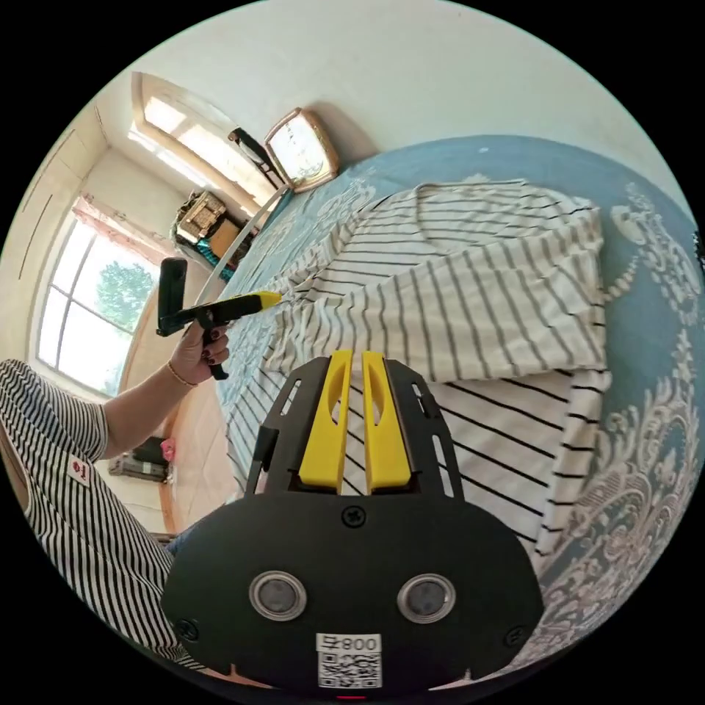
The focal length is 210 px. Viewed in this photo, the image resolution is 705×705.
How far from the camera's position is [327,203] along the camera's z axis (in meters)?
0.611

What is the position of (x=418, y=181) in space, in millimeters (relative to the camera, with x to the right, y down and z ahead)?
(151, -429, 373)

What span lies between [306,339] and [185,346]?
202 millimetres

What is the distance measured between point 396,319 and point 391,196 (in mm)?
358

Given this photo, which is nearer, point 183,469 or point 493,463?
point 493,463

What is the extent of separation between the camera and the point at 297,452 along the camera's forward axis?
2.57 inches

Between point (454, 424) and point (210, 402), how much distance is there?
2834 mm

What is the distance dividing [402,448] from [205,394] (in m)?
3.167

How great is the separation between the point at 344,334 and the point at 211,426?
98.15 inches

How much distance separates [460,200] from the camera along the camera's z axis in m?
0.283

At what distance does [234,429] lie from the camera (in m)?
0.395

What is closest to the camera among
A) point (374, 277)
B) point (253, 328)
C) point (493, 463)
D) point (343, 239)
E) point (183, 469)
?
point (493, 463)

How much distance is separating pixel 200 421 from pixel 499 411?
3.134 meters

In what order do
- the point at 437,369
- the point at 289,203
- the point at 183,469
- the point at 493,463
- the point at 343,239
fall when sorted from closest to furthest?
the point at 493,463 → the point at 437,369 → the point at 343,239 → the point at 289,203 → the point at 183,469

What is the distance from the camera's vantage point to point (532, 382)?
15.6 cm

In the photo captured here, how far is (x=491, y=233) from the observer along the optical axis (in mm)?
232

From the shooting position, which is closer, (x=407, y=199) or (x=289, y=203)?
(x=407, y=199)

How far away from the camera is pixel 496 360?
0.602 feet

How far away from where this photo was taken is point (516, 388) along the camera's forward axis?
16.4 centimetres

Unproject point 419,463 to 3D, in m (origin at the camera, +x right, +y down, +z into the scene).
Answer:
(0.022, 0.035, 0.063)

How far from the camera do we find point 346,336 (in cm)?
30.8

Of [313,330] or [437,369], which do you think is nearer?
[437,369]

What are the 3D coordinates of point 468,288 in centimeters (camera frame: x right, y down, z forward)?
(14.2, -8.9, 22.7)
